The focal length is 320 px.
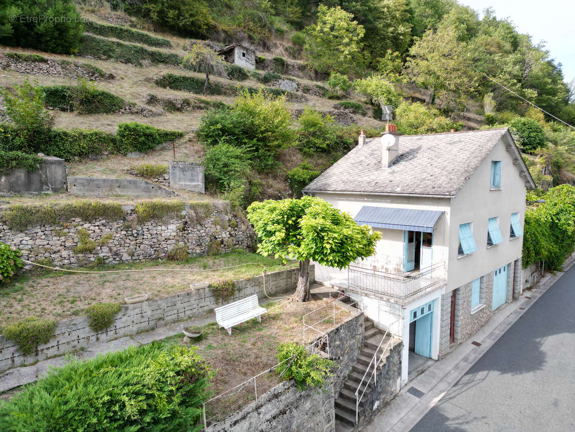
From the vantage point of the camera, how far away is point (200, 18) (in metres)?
35.9

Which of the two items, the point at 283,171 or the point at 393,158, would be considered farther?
the point at 283,171

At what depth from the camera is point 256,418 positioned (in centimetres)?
754

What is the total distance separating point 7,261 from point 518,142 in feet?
161

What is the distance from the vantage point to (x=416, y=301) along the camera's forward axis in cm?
1245

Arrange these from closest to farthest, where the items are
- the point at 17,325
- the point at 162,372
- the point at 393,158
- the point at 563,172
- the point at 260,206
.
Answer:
the point at 162,372 < the point at 17,325 < the point at 260,206 < the point at 393,158 < the point at 563,172

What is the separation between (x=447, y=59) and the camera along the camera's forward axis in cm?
3781

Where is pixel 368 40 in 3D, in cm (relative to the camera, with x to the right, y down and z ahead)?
(1138, -2460, 4475)

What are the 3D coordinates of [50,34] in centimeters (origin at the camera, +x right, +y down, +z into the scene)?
(-1842, -1406, 2481)

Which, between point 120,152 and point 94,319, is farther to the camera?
point 120,152

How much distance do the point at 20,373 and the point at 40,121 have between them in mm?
12921

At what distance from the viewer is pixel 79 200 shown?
13242mm

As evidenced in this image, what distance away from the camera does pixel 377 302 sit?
41.7ft

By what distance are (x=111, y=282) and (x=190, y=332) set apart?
3.88 metres

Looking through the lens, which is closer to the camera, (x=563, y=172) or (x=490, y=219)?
(x=490, y=219)

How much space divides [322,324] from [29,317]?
878 cm

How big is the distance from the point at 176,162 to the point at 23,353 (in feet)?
35.9

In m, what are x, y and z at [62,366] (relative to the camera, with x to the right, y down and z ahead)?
(-6.07, 4.05, 8.61)

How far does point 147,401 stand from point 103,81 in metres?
27.3

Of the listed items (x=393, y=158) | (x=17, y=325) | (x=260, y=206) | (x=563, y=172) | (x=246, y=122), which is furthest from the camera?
(x=563, y=172)

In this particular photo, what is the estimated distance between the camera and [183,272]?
13.3 m

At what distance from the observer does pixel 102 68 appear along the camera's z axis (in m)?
26.8

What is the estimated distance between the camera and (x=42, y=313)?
936 centimetres
